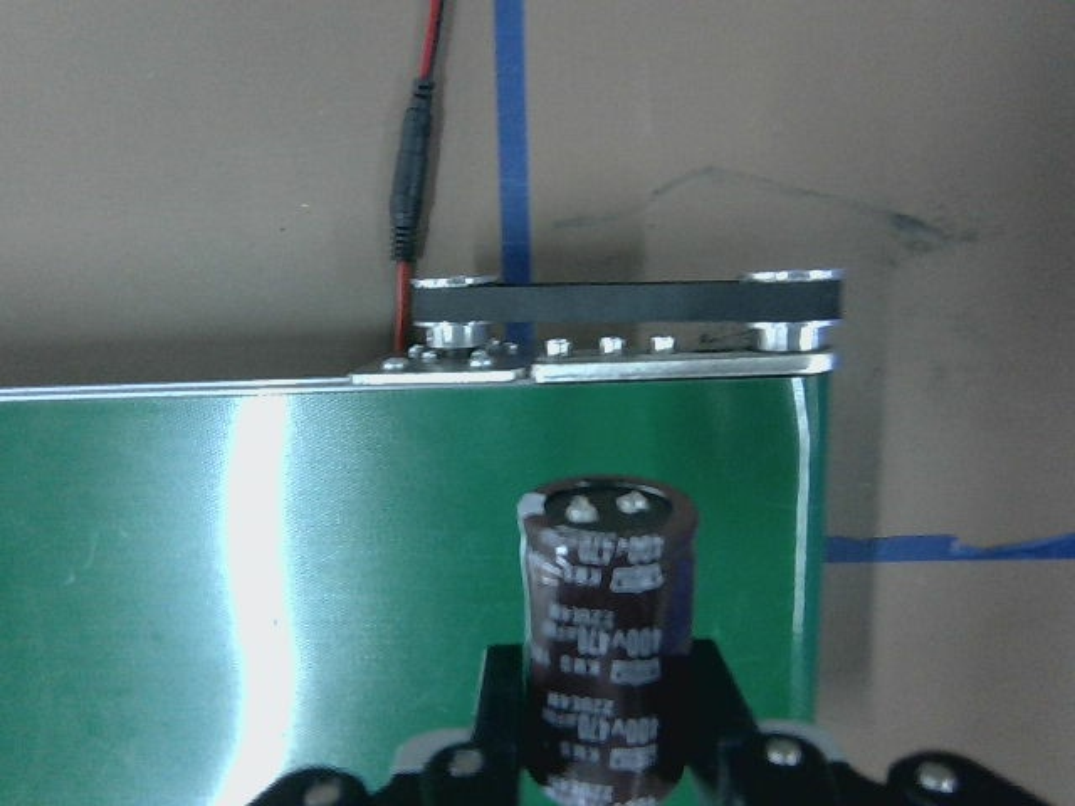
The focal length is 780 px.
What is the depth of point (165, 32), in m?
0.265
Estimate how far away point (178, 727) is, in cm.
24.5
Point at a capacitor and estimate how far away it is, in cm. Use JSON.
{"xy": [607, 538], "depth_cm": 12.3}
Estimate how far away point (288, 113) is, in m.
0.268
